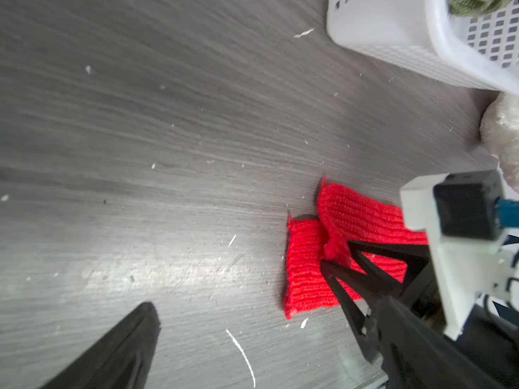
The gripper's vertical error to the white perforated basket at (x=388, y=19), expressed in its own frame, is 10.9 cm up.
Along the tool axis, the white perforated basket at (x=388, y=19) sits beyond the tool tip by 12.1 cm.
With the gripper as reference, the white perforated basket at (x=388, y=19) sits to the right.
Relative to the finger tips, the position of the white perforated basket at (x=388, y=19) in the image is higher.
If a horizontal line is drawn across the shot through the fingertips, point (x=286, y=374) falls below it.
